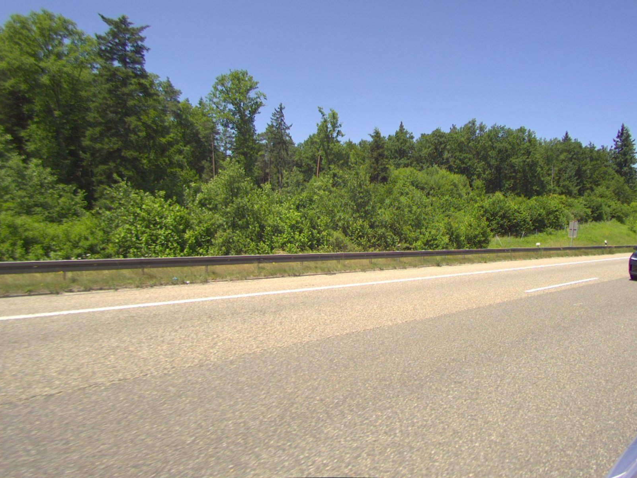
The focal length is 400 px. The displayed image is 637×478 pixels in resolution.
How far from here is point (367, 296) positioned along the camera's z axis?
9.44 meters

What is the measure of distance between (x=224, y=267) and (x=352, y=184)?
12050 mm

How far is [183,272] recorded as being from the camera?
12.9 m

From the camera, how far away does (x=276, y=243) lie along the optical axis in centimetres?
1921

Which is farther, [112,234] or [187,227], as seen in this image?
[187,227]

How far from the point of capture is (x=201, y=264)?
549 inches

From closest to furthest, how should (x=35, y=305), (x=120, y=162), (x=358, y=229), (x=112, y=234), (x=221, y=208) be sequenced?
(x=35, y=305) → (x=112, y=234) → (x=221, y=208) → (x=358, y=229) → (x=120, y=162)

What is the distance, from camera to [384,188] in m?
63.9

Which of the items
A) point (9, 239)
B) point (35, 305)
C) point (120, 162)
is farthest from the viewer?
point (120, 162)

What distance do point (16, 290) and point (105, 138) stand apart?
39.0 meters

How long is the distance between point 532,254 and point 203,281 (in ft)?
78.5

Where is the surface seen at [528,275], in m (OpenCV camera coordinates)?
(7.97, 1.33, 14.66)

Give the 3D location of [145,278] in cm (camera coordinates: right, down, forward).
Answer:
(-506, 111, 1185)

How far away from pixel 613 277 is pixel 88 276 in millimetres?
17339

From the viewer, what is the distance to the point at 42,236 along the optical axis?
45.6 ft

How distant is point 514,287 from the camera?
1101cm

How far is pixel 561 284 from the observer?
1185 cm

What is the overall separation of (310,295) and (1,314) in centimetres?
590

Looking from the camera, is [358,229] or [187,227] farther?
[358,229]

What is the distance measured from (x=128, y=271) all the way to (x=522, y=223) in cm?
5009

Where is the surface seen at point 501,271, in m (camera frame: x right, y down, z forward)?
(7.69, 1.29, 16.34)

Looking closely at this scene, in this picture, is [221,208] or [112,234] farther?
[221,208]

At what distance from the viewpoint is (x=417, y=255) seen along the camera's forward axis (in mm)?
20824
